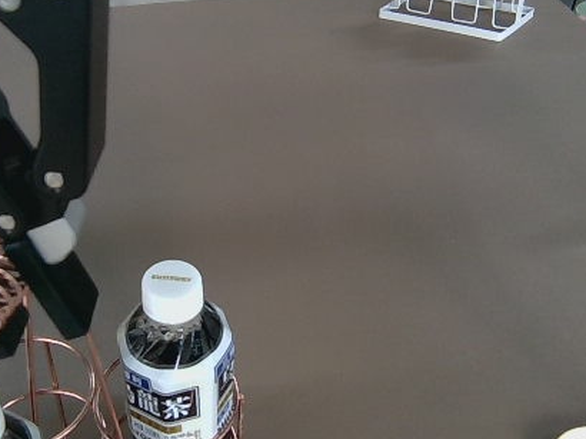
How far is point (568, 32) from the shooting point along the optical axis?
1122mm

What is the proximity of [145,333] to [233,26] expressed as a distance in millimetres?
974

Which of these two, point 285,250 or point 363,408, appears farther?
point 285,250

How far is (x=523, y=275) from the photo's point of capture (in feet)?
2.143

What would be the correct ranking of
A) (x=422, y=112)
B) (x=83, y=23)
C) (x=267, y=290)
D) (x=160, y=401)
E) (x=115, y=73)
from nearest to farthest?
(x=83, y=23) → (x=160, y=401) → (x=267, y=290) → (x=422, y=112) → (x=115, y=73)

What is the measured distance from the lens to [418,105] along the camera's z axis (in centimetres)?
93.9

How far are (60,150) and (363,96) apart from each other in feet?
2.756

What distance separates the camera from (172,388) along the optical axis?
1.100 ft

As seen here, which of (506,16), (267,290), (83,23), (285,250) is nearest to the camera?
(83,23)

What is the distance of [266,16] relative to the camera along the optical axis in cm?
125.0

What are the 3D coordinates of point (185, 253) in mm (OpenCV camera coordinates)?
(-114, 36, 692)

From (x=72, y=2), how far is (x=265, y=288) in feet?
1.712

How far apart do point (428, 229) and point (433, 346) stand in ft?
0.544

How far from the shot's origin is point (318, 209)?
74.9 centimetres

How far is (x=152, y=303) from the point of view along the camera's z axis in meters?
0.325

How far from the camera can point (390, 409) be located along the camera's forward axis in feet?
1.736

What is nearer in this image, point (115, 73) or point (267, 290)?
point (267, 290)

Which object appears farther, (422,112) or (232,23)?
(232,23)

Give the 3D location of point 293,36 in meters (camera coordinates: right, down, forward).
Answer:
(0.000, -0.319, 1.165)

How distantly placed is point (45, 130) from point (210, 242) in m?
0.556

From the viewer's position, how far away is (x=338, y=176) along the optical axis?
80.2cm

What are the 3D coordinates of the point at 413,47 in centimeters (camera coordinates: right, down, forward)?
(19.4, -27.8, 109.9)

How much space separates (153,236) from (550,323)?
0.402 meters
